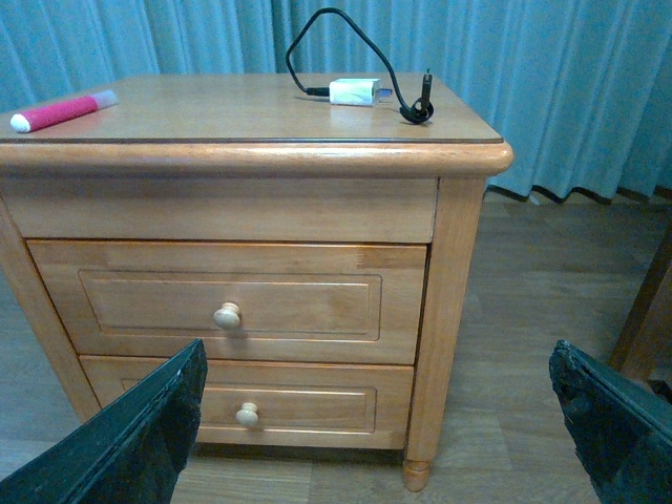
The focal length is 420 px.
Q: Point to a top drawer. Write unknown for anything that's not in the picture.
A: (229, 302)
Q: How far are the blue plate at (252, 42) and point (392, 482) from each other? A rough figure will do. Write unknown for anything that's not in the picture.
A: unknown
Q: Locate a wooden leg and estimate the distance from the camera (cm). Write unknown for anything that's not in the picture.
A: (643, 316), 61 centimetres
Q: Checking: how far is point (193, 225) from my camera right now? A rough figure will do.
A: 37 centimetres from the camera.
